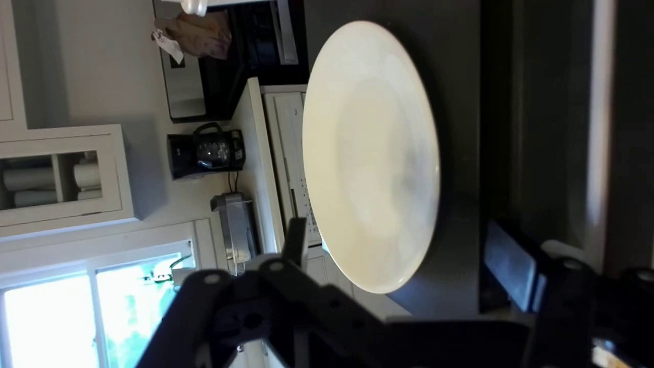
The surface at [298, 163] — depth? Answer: 145 centimeters
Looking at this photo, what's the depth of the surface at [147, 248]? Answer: 173 centimeters
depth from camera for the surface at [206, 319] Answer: 9 centimeters
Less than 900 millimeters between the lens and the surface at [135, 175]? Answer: No
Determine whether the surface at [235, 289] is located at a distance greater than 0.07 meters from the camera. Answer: Yes
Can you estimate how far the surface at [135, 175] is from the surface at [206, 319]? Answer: 185 centimeters
